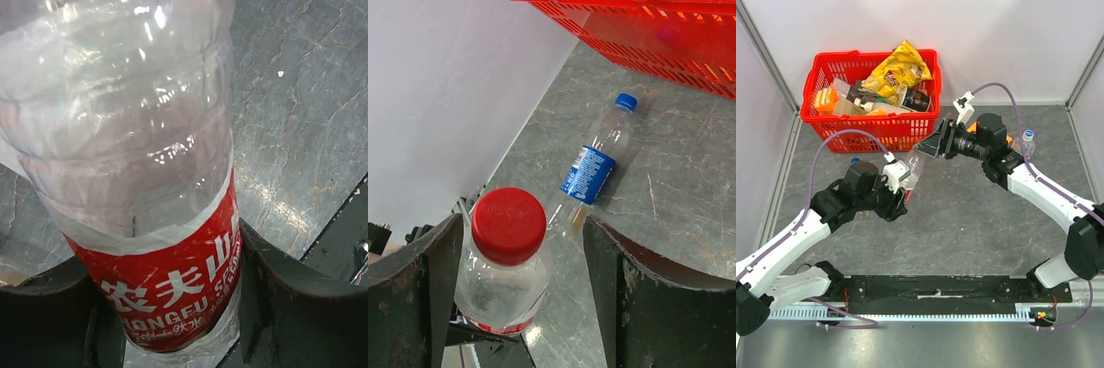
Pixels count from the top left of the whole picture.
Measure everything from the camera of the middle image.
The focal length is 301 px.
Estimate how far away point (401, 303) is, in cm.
7.5
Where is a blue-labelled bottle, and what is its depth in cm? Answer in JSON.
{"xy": [590, 173], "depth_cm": 43.4}
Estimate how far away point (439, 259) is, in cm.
10.7
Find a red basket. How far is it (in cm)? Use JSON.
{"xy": [681, 46], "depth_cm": 28.2}
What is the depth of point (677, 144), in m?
0.40
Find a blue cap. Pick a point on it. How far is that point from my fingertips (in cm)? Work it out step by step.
Where the fingertips would meet: pixel (522, 220), depth ~ 14.9 cm
Blue cap: pixel (627, 102), depth ~ 43.9 cm
Forward = object depth - fingertip depth = 43.9 - 14.9 = 29.0 cm
Right of the fingertips ~ 15.0 cm
Down from the fingertips ~ -13.9 cm
Straight-line distance = sqrt(forward**2 + right**2 + down**2) = sqrt(29.0**2 + 15.0**2 + (-13.9)**2) = 35.5 cm
